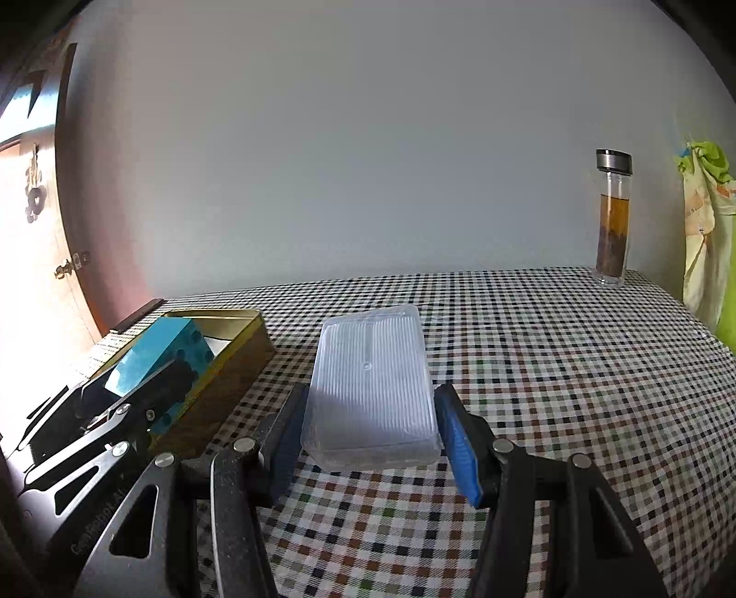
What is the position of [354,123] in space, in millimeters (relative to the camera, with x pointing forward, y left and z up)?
(362, 25, 298)

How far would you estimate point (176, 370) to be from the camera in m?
0.111

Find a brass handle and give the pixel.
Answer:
(69, 267)

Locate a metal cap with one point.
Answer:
(614, 162)

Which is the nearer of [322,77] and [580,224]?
[322,77]

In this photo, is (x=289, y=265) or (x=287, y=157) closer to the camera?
(x=287, y=157)

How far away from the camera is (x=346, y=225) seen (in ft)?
1.475

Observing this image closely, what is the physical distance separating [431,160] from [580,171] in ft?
0.839

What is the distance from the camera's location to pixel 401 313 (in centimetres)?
14.2

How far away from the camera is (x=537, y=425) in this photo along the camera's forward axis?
0.554ft

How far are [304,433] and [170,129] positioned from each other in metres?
0.676

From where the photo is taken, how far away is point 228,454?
0.223 ft

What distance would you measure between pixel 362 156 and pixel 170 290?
1.904ft

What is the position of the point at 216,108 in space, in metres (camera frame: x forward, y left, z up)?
(0.367, 0.293, 0.396)

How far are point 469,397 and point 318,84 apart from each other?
481 mm

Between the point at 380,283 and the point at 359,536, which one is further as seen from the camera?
the point at 380,283

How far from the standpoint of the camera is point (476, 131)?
1.100ft

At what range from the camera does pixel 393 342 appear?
0.130 metres

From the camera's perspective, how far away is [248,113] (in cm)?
37.1
